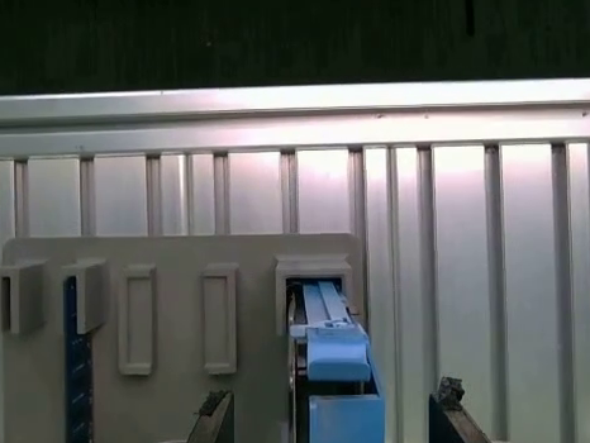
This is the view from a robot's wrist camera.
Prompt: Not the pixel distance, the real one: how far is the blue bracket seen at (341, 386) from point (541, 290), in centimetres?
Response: 20.2

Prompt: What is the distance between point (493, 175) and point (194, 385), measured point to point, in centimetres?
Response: 21.0

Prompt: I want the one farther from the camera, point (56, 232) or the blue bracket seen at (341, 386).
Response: point (56, 232)

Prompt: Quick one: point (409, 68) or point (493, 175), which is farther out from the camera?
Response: point (409, 68)

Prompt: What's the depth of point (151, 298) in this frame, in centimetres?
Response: 28.0

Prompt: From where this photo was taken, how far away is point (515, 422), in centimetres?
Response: 29.5

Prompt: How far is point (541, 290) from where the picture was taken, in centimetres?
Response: 29.2

